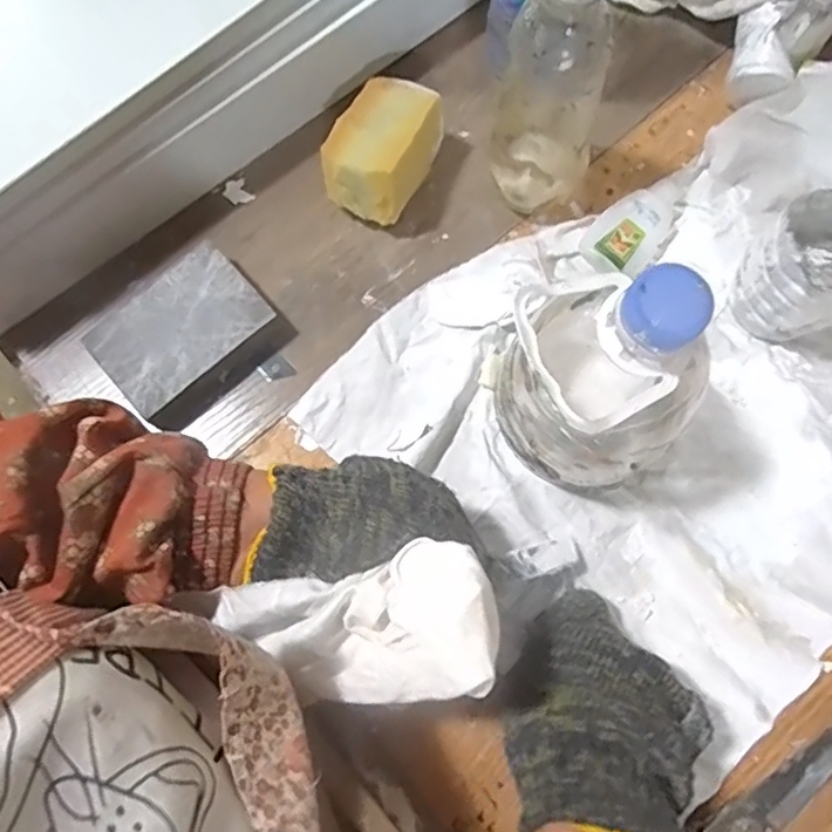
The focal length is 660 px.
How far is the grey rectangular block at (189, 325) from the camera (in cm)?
40.8
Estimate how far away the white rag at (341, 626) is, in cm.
27.8
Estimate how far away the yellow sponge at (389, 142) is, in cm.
42.1
